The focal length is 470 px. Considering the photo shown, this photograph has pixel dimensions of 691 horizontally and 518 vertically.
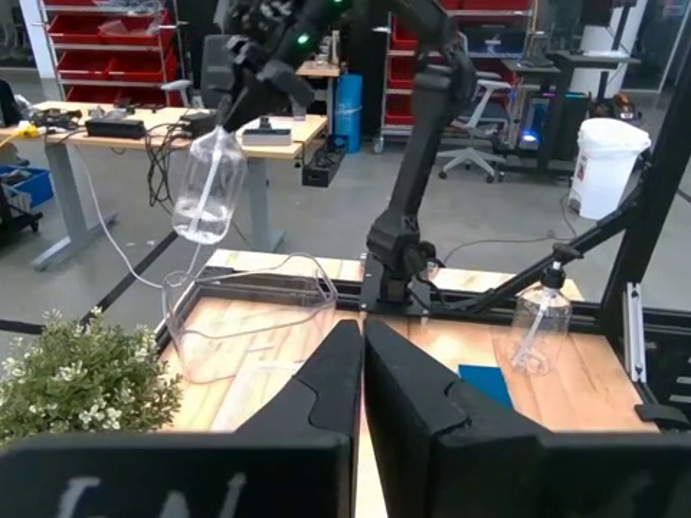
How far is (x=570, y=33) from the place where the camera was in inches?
144.18

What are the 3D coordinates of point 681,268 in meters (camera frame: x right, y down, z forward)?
(1.947, 0.055, 2.788)

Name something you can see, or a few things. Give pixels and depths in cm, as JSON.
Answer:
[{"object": "bottle", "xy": [209, 189], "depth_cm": 55.0}]

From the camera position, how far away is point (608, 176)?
313.7 centimetres

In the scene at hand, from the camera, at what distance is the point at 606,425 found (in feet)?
2.104

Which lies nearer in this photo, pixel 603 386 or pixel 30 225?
pixel 603 386

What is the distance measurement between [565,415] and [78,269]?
8.673 feet

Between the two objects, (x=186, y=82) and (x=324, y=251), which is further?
(x=186, y=82)

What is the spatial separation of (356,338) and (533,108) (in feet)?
13.660

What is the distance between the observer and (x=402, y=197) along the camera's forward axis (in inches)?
30.64

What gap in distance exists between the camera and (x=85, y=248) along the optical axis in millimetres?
2780

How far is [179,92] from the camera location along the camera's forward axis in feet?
11.518

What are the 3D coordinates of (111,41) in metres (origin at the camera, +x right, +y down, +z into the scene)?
(-2.231, -2.078, 4.307)

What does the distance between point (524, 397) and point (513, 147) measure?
142.01 inches

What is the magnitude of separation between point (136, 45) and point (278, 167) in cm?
184.7

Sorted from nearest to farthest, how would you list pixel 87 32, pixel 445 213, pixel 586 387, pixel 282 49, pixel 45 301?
pixel 282 49, pixel 586 387, pixel 45 301, pixel 445 213, pixel 87 32

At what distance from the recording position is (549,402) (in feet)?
2.210

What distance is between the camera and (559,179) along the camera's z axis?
3.986 metres
